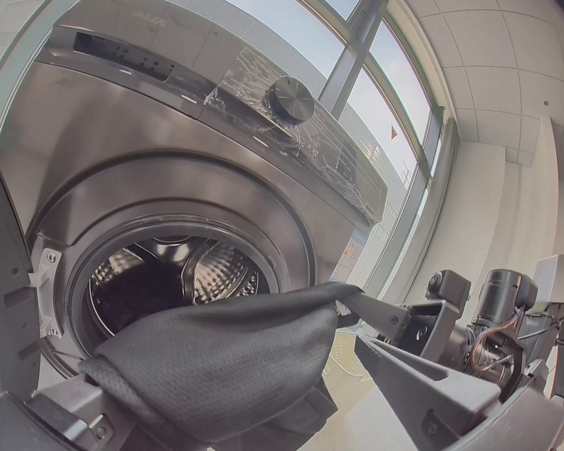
Q1. Depth reading at the spot at x=303, y=206?
A1. 26.5 cm

Q2. Which is at less depth: the spot at x=291, y=238 or the spot at x=230, y=222?
A2. the spot at x=230, y=222

Q3. I'd like to know which is nearer the camera: the spot at x=288, y=208 or the spot at x=200, y=262.
A3. the spot at x=288, y=208

Q4. So how far away from us is the spot at x=398, y=149 in this picture?
A4. 157.5 cm

Q5. what's the real distance the spot at x=230, y=222 to the spot at x=291, y=238
A5. 9.9 cm

Q6. The spot at x=144, y=214 — depth?
A6. 16.7 cm

Q7. How far do you reckon the spot at x=303, y=206 is from the spot at x=398, y=149?
A7. 183.2 cm

